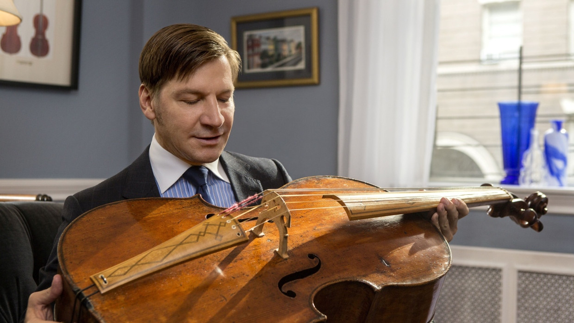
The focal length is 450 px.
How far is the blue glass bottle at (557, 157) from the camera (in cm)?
212.3
